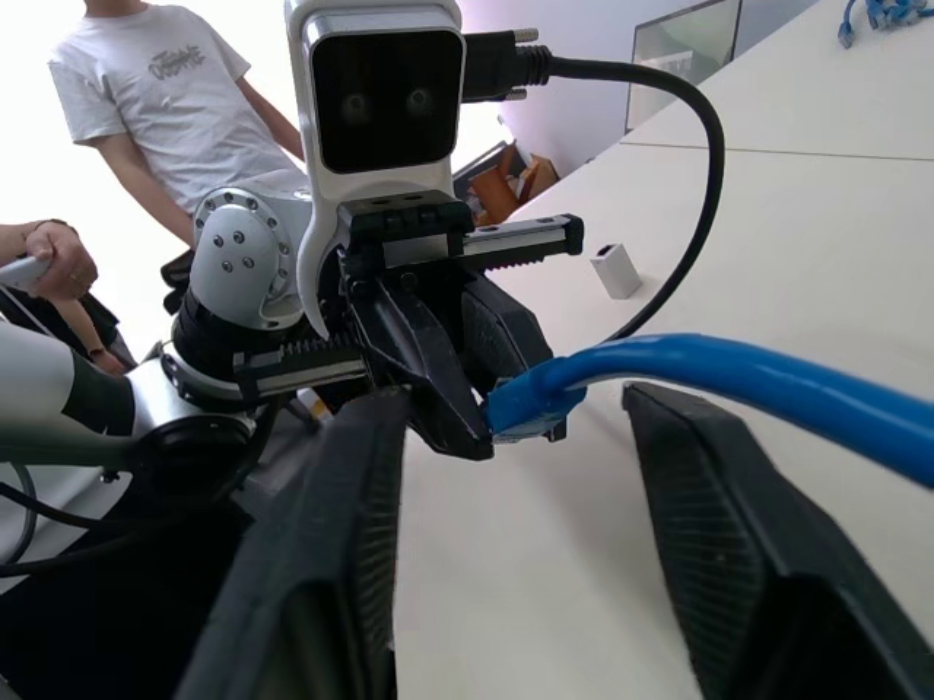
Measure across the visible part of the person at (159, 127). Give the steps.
Actual size ≈ 33.6 cm
Edges: (114, 172), (236, 51)
Size in the image = √((236 − 114)² + (172 − 51)²) = 172 px
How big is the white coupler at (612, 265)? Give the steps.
Actual size ≈ 3.9 cm
Edges: (603, 247), (629, 296)
Size in the image = √((629 − 603)² + (296 − 247)²) = 55 px
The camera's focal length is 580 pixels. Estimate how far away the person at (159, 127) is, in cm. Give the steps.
Depth = focal length × actual size ÷ size in the image = 580 × 33.6 ÷ 172 = 113.3 cm
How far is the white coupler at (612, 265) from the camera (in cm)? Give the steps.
Depth = focal length × actual size ÷ size in the image = 580 × 3.9 ÷ 55 = 41.1 cm
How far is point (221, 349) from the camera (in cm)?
28.9
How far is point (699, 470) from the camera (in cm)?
7.3
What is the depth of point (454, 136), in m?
0.171
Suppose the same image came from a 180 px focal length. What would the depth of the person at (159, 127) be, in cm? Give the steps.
Depth = focal length × actual size ÷ size in the image = 180 × 33.6 ÷ 172 = 35.2 cm
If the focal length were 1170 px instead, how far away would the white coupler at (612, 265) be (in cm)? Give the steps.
Depth = focal length × actual size ÷ size in the image = 1170 × 3.9 ÷ 55 = 83.0 cm
